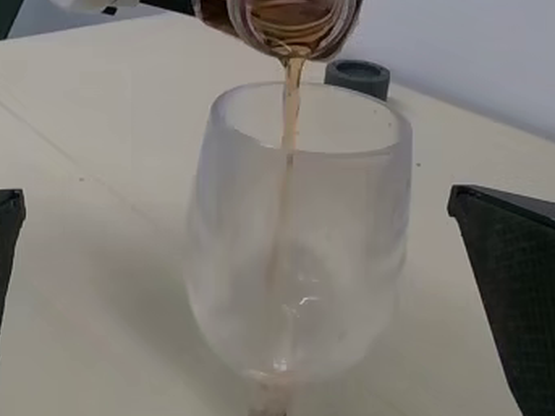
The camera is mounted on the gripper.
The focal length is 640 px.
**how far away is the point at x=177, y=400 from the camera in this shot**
Roughly 30.6 centimetres.

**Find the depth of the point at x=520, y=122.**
Its depth is about 64.6 centimetres.

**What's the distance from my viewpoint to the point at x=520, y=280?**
It's about 9.1 centimetres away.

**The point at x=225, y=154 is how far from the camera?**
Roughly 18.3 centimetres.

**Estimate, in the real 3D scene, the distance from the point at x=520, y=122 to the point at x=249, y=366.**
About 51.8 centimetres.

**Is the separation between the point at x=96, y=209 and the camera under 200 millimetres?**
nope

